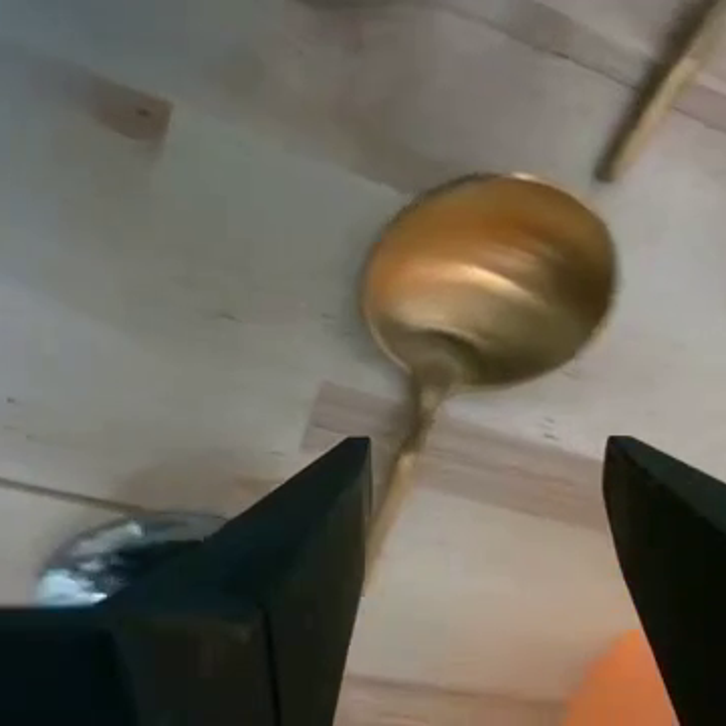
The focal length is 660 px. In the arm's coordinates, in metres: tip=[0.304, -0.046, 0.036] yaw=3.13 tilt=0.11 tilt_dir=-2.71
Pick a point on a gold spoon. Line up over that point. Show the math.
Gold spoon: pixel (493, 261)
Going straight down, the gripper lands at: (470, 383)
Gap right in the image ≈ 0.005 m
Gap up in the image ≈ 0.028 m
Image right, in the arm's axes = (cos(yaw), sin(yaw)) = (cos(3.13), sin(3.13)) = (-1.000, 0.012)
Image up, in the arm's axes = (-sin(yaw), cos(yaw)) = (-0.012, -1.000)
Move = gap right × image right + gap up × image up = 0.005 × (-1.000, 0.012) + 0.028 × (-0.012, -1.000) = (-0.005, -0.028) m
Goal = tip + move = (0.304, -0.046) + (-0.005, -0.028) = (0.299, -0.074) m
Length of the move = √((-0.005)² + (-0.028)²) = 0.028 m
Lined up to begin with (within 0.02 m)? 0.028 ≥ 0.02, so no
